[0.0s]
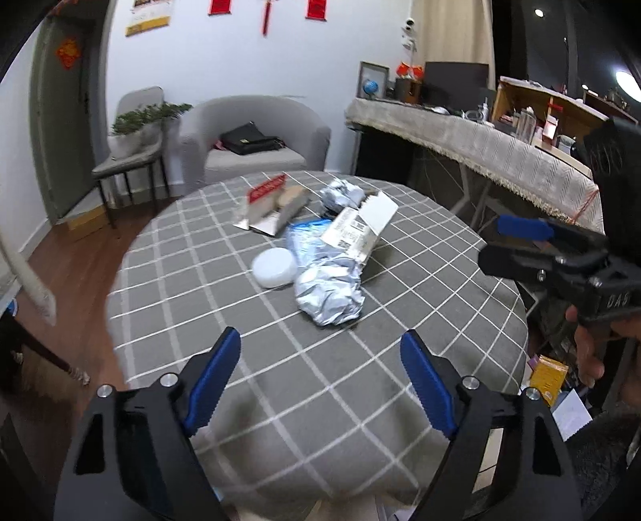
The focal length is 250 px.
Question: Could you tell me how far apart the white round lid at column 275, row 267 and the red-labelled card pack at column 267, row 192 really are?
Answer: 11.6 cm.

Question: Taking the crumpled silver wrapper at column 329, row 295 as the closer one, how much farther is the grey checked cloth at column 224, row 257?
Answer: 6.5 cm.

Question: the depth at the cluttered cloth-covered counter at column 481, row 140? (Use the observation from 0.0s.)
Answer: 67.3 cm.

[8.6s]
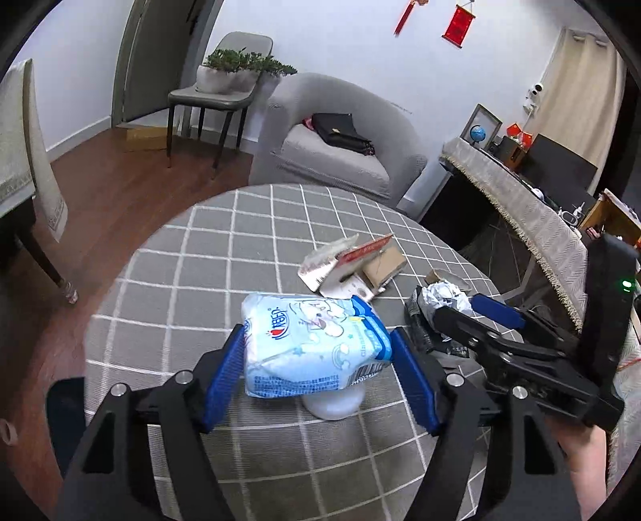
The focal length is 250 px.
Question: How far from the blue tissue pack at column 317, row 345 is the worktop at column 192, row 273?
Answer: 11.9 cm.

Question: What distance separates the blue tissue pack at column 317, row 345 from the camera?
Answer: 10.2 cm.

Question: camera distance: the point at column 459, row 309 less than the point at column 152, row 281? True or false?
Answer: False.

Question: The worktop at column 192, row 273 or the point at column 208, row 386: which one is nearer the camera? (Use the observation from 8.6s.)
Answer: The point at column 208, row 386.

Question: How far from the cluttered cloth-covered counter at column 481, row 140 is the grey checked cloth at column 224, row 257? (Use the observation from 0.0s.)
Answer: 93.5 cm.

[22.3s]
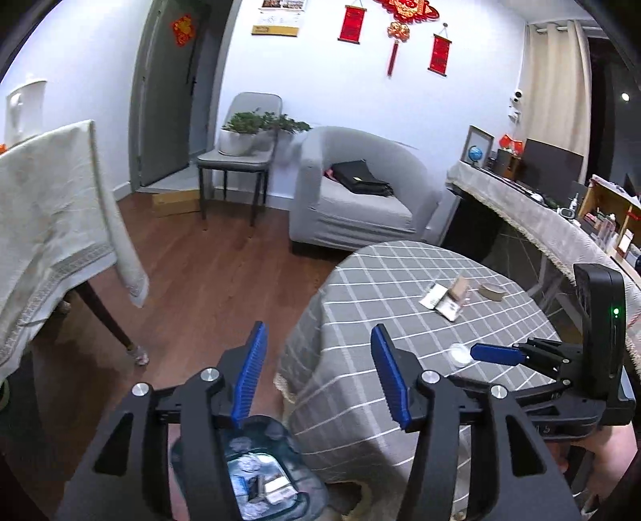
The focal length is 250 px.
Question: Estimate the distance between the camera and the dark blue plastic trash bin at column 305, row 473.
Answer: 44.3 cm.

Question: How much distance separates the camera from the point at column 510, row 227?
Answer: 136.6 cm.

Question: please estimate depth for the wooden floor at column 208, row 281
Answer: 101.7 cm.

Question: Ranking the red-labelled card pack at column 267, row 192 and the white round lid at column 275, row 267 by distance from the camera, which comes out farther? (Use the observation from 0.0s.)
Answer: The red-labelled card pack.

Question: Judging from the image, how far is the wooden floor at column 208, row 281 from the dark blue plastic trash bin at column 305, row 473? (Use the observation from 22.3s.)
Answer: 85.4 cm.

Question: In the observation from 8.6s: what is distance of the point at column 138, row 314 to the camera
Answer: 12.9 cm.

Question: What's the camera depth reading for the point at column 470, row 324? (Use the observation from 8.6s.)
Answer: 13.4 cm.

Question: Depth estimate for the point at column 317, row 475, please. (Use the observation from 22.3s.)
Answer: 27.8 cm.

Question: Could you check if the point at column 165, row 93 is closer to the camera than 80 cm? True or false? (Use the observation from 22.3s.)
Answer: False.

